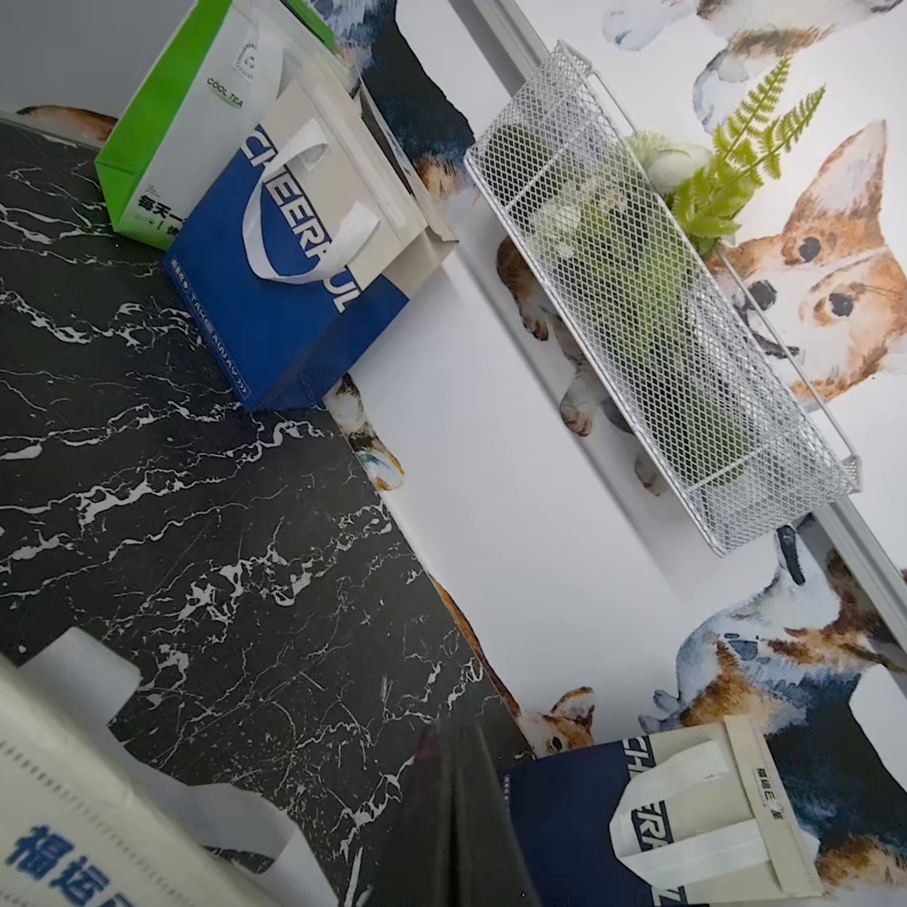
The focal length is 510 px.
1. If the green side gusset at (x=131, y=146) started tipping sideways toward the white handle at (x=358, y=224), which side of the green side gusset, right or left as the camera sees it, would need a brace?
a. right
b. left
a
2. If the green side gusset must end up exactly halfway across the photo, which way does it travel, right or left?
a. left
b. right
b
